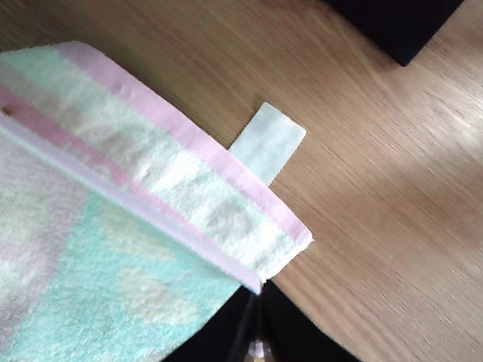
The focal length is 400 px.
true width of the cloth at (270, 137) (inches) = 1.1
